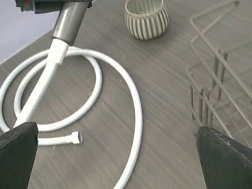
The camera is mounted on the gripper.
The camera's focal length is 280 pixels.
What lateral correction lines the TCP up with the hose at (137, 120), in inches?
1.3 to the right
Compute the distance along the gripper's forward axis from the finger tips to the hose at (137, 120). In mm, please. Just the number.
222
